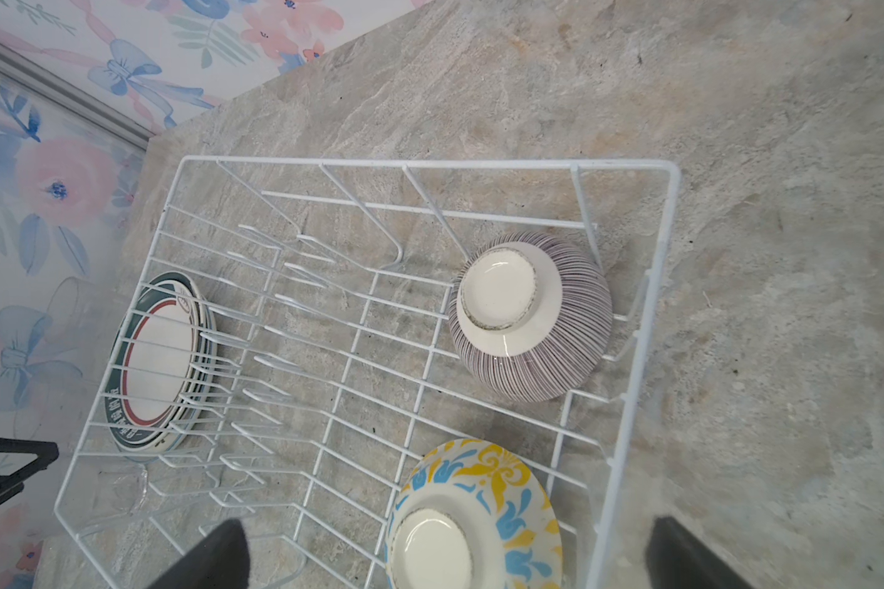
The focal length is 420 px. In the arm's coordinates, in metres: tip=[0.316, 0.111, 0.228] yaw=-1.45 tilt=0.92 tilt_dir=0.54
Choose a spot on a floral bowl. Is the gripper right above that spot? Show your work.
Floral bowl: at (474, 554)
Where the gripper would land: (601, 489)
Offset right in the image: about -0.057 m
Offset up in the image: about -0.027 m
Image right, in the arm's axes = (cos(yaw), sin(yaw)) = (cos(-1.45), sin(-1.45)) = (0.121, -0.993)
Image up, in the arm's axes = (-sin(yaw), cos(yaw)) = (0.993, 0.121)
Move = offset right * image right + offset up * image up = -0.057 * (0.121, -0.993) + (-0.027) * (0.993, 0.121) = (-0.034, 0.053) m
New position = tip + move = (0.316, 0.111) + (-0.034, 0.053) = (0.282, 0.164) m
Length of the move = sqrt((-0.034)^2 + 0.053^2) = 0.063 m
Lined up (within 0.02 m)? 0.063 >= 0.02, so no
